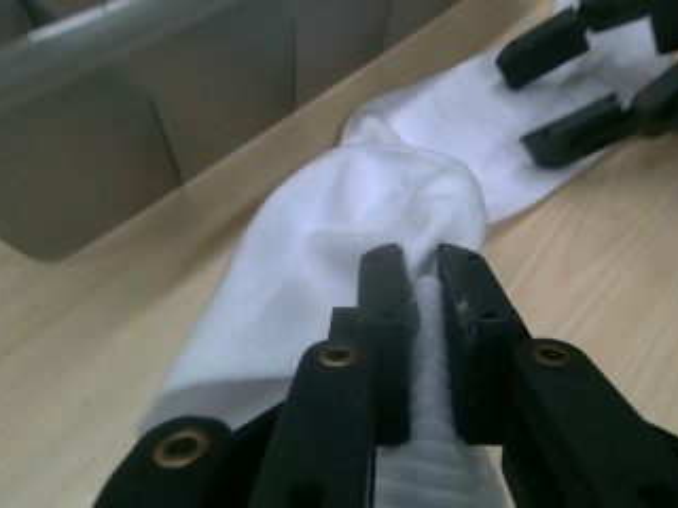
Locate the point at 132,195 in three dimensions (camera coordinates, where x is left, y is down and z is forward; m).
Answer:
(0.072, -0.020, 0.167)

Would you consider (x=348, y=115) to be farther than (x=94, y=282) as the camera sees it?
Yes

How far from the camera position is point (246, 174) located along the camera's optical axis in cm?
19.1

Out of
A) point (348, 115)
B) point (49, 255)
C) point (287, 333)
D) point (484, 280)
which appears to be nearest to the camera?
point (484, 280)

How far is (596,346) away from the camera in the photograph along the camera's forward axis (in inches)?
6.47

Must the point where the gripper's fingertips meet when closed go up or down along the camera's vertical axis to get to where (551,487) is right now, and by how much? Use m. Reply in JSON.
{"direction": "down", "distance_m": 0.024}

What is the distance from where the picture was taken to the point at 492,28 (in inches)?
9.83

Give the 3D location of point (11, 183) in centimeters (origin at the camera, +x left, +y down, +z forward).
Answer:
(8.8, -1.9, 13.0)

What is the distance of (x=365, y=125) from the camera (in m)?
0.201

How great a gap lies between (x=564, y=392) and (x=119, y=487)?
0.056 meters

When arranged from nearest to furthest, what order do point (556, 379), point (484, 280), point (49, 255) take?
1. point (556, 379)
2. point (484, 280)
3. point (49, 255)

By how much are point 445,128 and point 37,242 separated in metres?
0.165

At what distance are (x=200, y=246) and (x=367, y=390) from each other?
125mm

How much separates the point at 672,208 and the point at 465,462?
18.7cm

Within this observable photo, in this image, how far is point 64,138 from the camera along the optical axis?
13.0 centimetres

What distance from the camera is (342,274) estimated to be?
5.57 inches

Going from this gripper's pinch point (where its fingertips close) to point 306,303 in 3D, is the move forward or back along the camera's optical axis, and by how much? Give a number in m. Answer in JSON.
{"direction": "forward", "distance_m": 0.026}

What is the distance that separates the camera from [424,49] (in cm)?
23.6

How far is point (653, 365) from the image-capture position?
0.532 ft

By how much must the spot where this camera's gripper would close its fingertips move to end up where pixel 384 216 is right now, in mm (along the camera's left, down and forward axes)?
(4, -19, 35)

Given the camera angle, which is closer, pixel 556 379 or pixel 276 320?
pixel 556 379

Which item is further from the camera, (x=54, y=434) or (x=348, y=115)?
(x=348, y=115)

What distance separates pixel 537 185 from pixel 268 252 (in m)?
0.123

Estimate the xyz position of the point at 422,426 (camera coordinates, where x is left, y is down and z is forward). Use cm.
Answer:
(-1.5, 3.1, 8.1)

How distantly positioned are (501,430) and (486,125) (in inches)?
6.56

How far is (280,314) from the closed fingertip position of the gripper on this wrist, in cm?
4.4

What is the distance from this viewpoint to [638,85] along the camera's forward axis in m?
0.233
